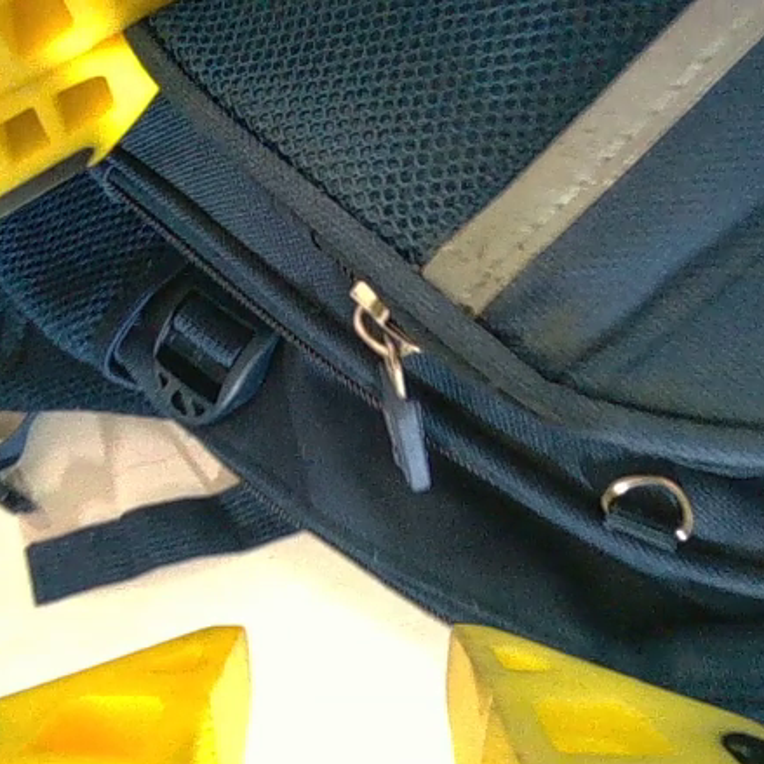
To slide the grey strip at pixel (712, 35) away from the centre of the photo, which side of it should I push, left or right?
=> Left
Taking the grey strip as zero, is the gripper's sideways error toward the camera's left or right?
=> Left
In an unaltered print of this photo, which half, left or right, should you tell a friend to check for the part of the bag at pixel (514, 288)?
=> Right
